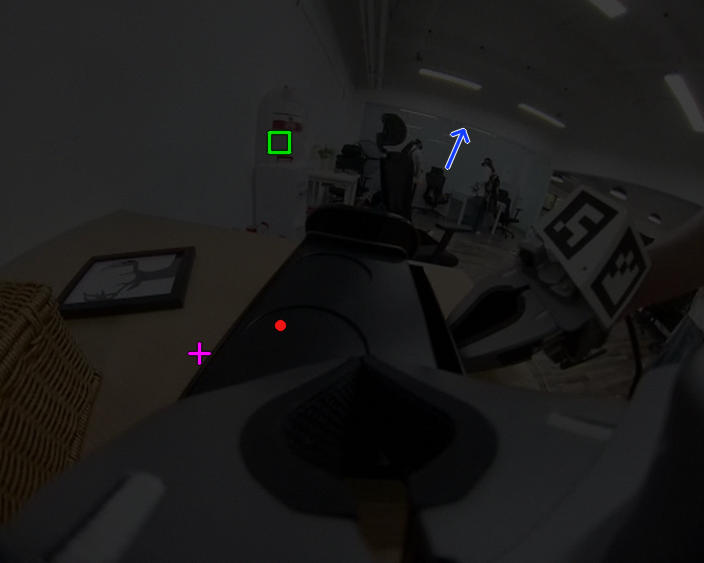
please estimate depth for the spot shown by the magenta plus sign About 177 millimetres
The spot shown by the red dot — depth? About 143 millimetres
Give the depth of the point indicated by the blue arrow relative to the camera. About 3568 millimetres
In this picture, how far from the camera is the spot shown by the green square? About 1095 millimetres
